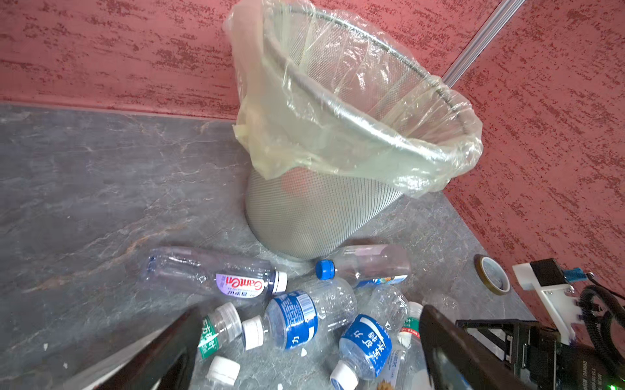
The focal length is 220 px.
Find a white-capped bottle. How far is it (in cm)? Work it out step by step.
Pixel: (315, 309)
Edges: (243, 341), (353, 291)
Apparent size = √((353 - 243)² + (341 - 291)²) = 121 px
Physical size ≈ 16.1 cm
Depth = focal length · physical size / apparent size = 220 · 16.1 / 121 = 29.3 cm
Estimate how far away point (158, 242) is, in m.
0.327
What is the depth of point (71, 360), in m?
0.233
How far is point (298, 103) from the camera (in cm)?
17.0
